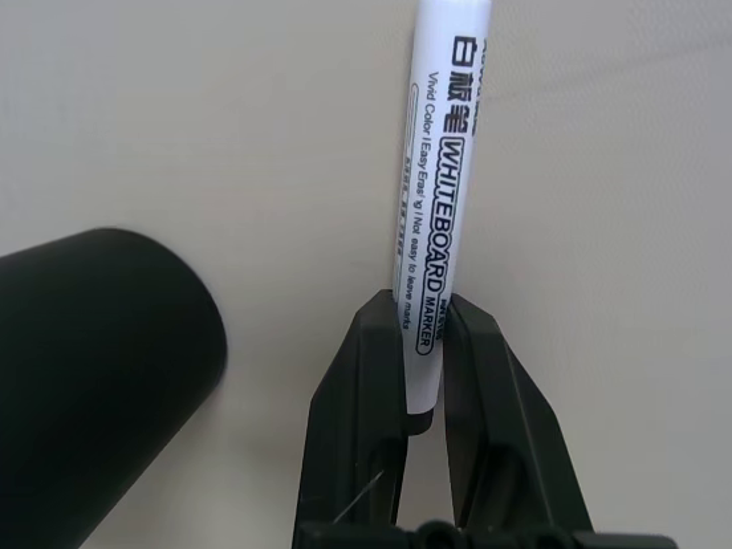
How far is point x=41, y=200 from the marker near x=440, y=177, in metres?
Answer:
0.124 m.
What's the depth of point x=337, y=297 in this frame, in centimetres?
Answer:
13.9 cm.
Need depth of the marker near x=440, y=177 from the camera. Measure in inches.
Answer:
4.2 in.
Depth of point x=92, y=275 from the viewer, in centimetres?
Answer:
12.5 cm.
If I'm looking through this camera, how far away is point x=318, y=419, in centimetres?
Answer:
8.5 cm.
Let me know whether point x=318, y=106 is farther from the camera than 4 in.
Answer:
Yes.
